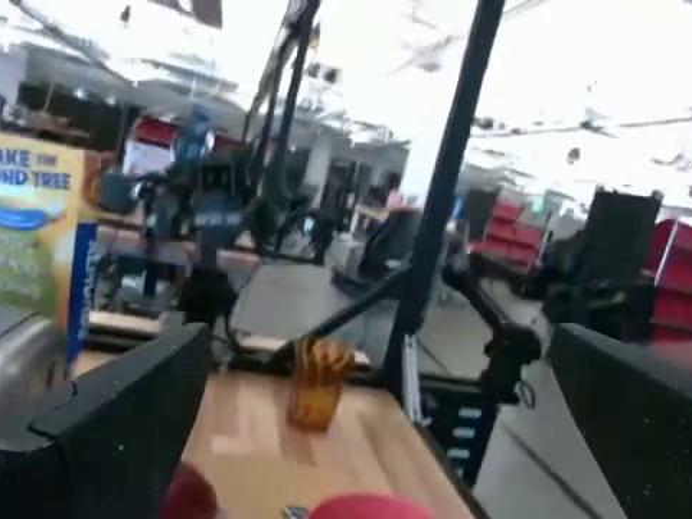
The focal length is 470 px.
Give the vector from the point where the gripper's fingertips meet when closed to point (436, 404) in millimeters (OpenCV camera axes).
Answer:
(163, 258, 784)

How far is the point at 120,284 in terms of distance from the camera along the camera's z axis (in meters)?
2.800

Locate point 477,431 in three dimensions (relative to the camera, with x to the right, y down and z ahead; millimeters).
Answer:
(260, 340, 917)

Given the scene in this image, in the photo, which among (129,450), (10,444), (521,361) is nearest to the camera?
(10,444)

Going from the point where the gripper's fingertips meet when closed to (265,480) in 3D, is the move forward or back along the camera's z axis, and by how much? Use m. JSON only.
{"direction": "forward", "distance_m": 0.422}

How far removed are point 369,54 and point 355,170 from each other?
1.285 metres

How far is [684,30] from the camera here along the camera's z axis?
393.8cm

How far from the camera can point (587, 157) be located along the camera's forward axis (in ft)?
16.197

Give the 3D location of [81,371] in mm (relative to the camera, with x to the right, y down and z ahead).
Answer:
(-382, 161, 667)

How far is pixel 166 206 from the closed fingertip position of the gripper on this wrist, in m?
0.510

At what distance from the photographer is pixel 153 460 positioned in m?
0.082

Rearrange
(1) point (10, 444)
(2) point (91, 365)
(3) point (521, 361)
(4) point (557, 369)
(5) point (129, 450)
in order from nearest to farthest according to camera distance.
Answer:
(1) point (10, 444) < (5) point (129, 450) < (4) point (557, 369) < (2) point (91, 365) < (3) point (521, 361)

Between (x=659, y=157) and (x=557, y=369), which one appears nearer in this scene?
(x=557, y=369)

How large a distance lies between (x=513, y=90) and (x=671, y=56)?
1.439 m

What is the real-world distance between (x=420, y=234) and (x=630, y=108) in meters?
4.959

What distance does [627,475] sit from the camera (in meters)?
0.083

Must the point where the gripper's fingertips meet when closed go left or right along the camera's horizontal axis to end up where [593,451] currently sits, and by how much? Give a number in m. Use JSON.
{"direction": "right", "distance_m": 0.040}

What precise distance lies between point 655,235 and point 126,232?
4.289m

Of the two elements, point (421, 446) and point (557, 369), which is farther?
point (421, 446)

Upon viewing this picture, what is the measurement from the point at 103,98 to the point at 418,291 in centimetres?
497.4

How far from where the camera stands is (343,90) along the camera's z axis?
5169 mm

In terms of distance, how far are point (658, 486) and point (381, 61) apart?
18.268ft

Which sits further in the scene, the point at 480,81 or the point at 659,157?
the point at 659,157

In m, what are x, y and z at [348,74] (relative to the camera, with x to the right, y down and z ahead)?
(0.022, -2.041, 5.149)

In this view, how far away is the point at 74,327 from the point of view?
571 millimetres

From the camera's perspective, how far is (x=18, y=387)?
0.317 m

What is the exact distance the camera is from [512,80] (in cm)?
512.3
